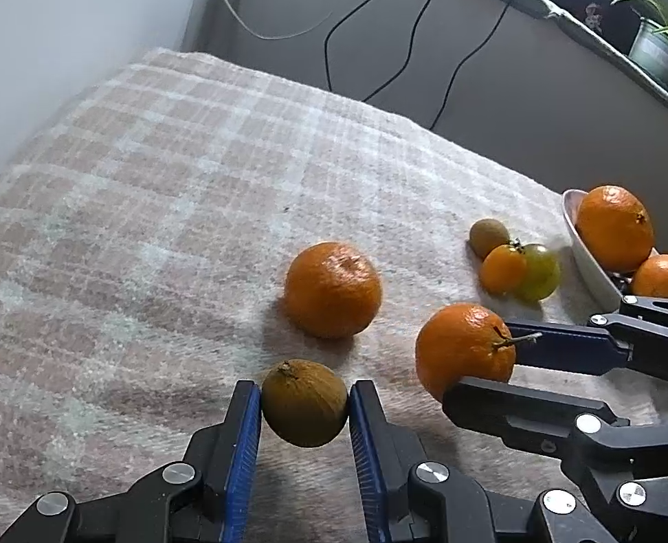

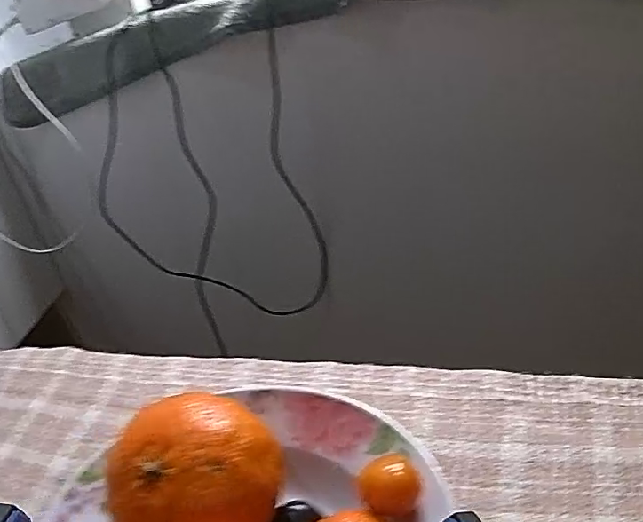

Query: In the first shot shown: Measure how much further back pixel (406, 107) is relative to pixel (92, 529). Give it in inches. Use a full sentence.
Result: Taking pixel (92, 529) as the reference, pixel (406, 107) is farther away by 22.3 inches.
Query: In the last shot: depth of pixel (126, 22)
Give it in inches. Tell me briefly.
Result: The camera sees pixel (126, 22) at a depth of 19.9 inches.
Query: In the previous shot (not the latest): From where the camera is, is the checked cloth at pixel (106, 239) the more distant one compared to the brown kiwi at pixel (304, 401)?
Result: Yes.
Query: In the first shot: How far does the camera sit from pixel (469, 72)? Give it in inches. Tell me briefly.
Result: The scene depth at pixel (469, 72) is 22.9 inches.
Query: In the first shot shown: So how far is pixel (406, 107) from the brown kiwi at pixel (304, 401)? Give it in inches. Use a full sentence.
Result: As the crow flies, pixel (406, 107) to the brown kiwi at pixel (304, 401) is 23.8 inches.
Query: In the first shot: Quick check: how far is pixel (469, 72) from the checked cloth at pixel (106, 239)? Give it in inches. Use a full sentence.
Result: The 3D distance between pixel (469, 72) and the checked cloth at pixel (106, 239) comes to 23.4 inches.
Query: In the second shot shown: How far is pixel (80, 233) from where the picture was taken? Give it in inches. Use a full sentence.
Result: Relative to the camera, pixel (80, 233) sits at a depth of 25.9 inches.
